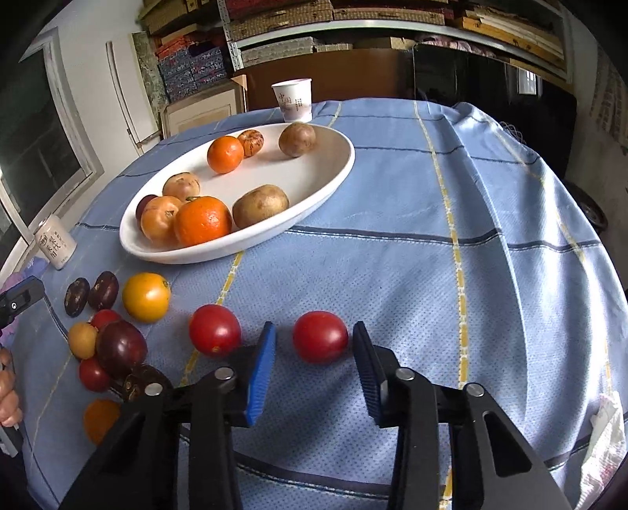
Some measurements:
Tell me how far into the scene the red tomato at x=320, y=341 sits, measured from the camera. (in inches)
Depth: 4.3 inches.

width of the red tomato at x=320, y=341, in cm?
My estimate is 2.8 centimeters.

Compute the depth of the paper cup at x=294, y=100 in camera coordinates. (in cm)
35.4 centimeters.

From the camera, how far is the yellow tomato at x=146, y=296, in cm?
Maybe 13.3 centimeters.

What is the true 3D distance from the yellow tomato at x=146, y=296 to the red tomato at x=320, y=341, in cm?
Around 11.9 centimeters.

